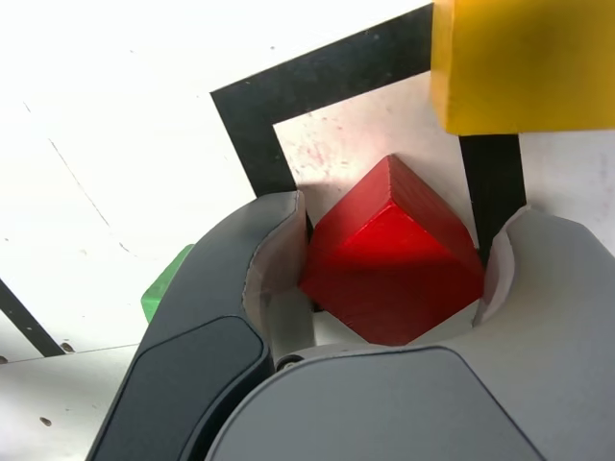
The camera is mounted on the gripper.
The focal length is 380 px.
> Please report the distance between the lens and the spot at pixel <341, 198>. Answer in a sentence.
The camera's distance to the spot at pixel <341, 198> comes out to 147mm.
> I want to know how far the red cube at <394, 258> is from the yellow cube at <533, 68>. Answer in a sentence.
The estimated distance from the yellow cube at <533, 68> to the red cube at <394, 258> is 58mm.
> Range to the spot at pixel <400, 266>? Answer in a sentence.
The z-distance from the camera to the spot at pixel <400, 266> is 112mm.
> Give me the direct distance from the spot at pixel <400, 266> to the spot at pixel <490, 415>. Reply in plain English.
Straight-line distance, the spot at pixel <400, 266> to the spot at pixel <490, 415>: 63mm.
> Give the depth of the yellow cube at <533, 68> relative to the camera. Answer in a sentence.
The distance between the lens and the yellow cube at <533, 68> is 80mm.
